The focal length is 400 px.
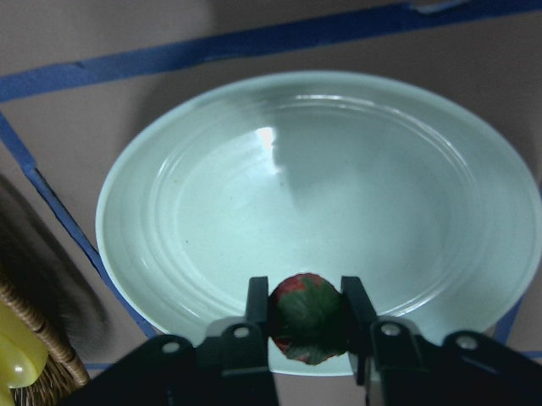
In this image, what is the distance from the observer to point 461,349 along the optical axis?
0.101 meters

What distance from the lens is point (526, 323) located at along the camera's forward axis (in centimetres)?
24.6

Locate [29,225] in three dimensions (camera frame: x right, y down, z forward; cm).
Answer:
(-13.3, 1.2, 21.2)

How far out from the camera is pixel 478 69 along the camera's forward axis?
0.141 meters

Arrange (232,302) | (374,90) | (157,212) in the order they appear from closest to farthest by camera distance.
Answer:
(374,90) → (157,212) → (232,302)

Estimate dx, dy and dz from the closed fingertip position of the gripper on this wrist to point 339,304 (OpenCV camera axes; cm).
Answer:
(1.0, -0.3, -2.2)

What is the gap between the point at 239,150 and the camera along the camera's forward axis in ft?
0.531

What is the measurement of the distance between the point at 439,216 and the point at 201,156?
109 mm

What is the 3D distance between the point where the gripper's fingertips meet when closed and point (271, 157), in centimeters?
5.9

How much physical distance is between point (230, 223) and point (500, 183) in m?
0.118

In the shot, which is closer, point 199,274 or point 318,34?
point 318,34

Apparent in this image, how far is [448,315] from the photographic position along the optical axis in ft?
0.706

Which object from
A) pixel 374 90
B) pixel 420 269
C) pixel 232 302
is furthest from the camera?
pixel 232 302

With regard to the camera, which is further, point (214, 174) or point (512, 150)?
point (214, 174)

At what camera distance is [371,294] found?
22.4 cm

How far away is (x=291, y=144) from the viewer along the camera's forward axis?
0.522 feet

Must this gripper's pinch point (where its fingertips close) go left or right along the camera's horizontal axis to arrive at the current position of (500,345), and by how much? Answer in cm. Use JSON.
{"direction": "right", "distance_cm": 4.6}

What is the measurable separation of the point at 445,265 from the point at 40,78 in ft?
0.657

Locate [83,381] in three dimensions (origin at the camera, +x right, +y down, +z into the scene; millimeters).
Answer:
(-122, 113, 248)

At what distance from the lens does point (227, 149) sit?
161mm

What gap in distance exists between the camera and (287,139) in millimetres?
157

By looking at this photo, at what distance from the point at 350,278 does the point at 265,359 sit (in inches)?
2.51

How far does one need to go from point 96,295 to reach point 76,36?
0.169 m

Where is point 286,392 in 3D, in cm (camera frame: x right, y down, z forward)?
(0.8, 16.3, 33.8)

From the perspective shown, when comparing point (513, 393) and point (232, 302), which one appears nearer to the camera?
point (513, 393)

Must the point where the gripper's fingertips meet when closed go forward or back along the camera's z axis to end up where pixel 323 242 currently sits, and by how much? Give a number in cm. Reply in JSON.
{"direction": "forward", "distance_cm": 4.0}
